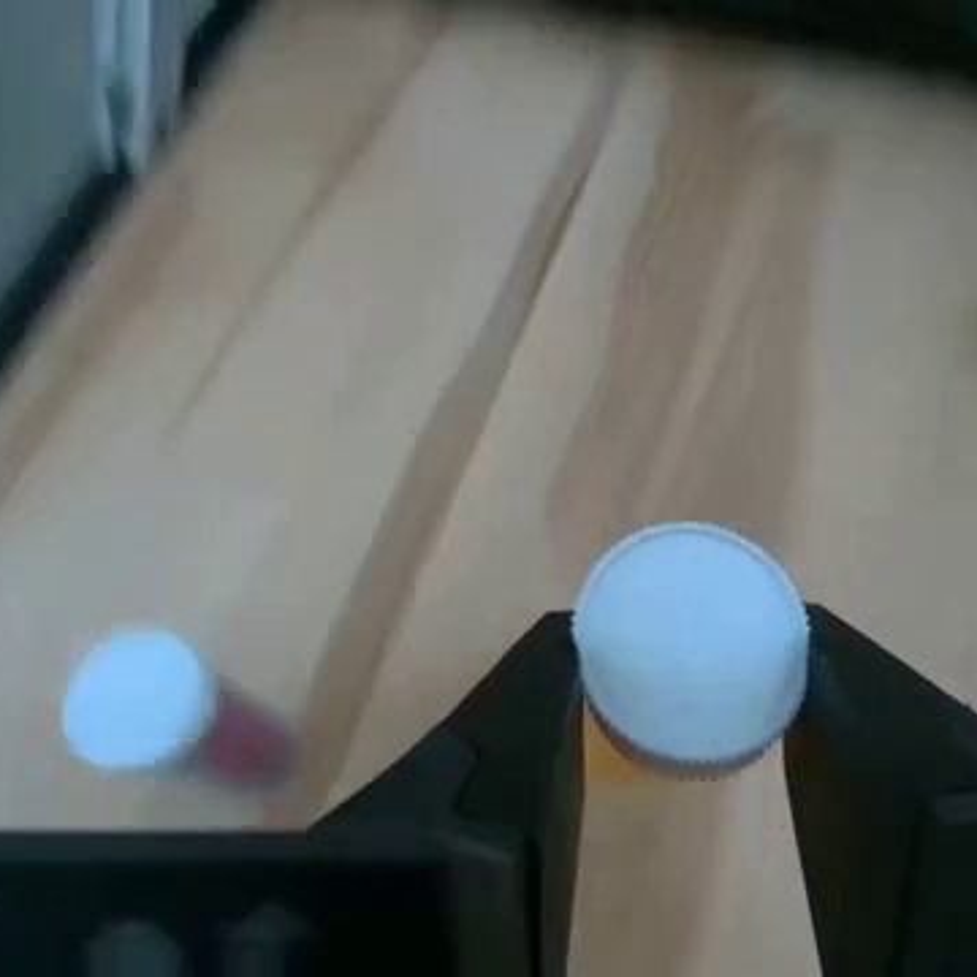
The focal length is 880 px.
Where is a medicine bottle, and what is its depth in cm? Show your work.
Position in the image: (690, 647)
Endpoints: (690, 522), (690, 780)
Span in the image = 780 − 522 = 258 px
Physical span ≈ 3.0 cm
Distance = focal length × physical span ÷ span in the image = 880 × 3.0 ÷ 258 = 10.2 cm
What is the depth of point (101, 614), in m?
0.225
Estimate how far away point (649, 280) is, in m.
0.270
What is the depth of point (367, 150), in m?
0.294
